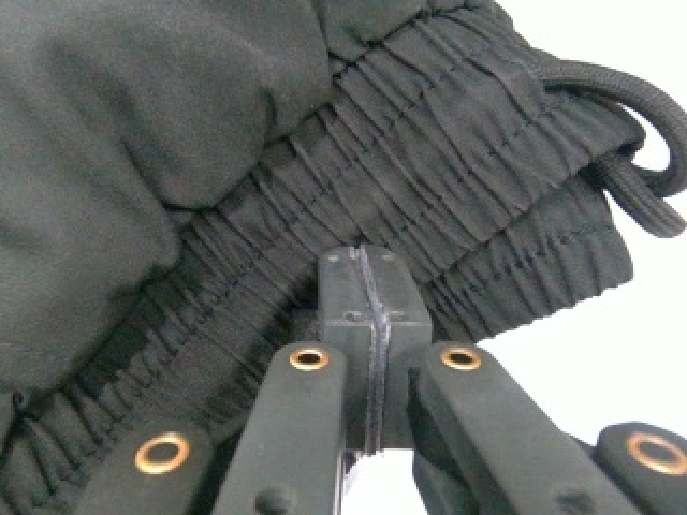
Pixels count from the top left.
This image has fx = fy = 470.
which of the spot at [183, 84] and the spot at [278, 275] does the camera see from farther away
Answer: The spot at [278, 275] is further.
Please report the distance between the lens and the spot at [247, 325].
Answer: The spot at [247, 325] sits about 14.3 centimetres away.
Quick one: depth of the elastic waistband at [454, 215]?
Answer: Estimated at 12.9 centimetres.
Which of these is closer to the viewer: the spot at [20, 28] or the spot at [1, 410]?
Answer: The spot at [20, 28], I think.
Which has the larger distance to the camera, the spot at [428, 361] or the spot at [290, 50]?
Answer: The spot at [290, 50] is further.
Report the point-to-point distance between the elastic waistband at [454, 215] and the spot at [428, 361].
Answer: That's roughly 6.4 centimetres.
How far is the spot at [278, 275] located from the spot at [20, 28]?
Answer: Close to 8.7 centimetres.
